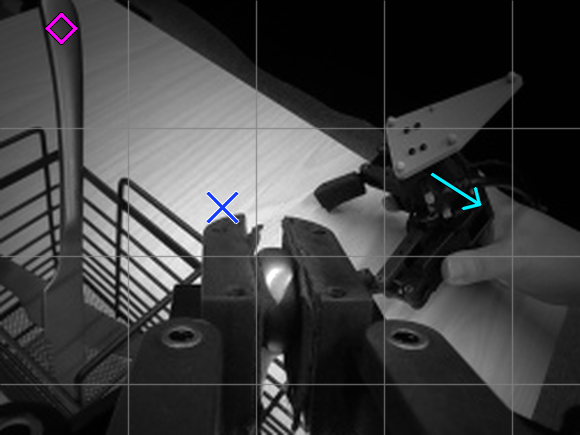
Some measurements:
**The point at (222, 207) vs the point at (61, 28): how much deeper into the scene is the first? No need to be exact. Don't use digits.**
eight inches

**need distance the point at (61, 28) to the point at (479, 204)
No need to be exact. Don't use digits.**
eleven inches

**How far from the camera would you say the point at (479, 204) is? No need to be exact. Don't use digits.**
fourteen inches

